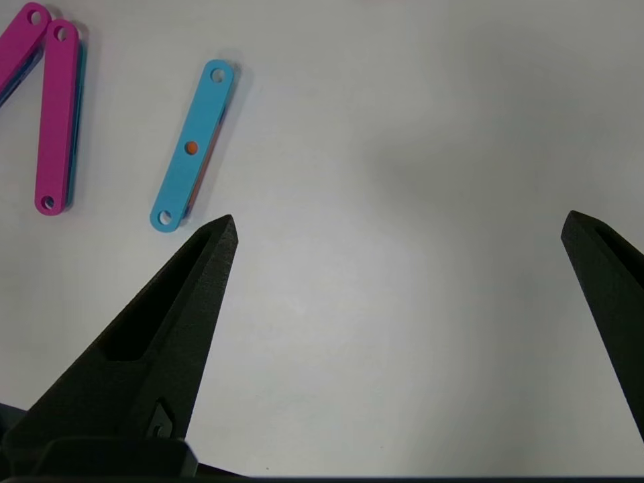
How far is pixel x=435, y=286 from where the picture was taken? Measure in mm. Roughly 294 mm from the viewpoint.
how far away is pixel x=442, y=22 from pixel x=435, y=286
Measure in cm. Somewhere around 17.5 cm.
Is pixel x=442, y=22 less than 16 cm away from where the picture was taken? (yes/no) no
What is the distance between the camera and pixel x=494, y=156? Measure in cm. About 28.1 cm.
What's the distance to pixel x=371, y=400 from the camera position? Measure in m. I'd estimate 0.308 m.
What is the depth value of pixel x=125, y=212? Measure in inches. Approximately 12.7 in.
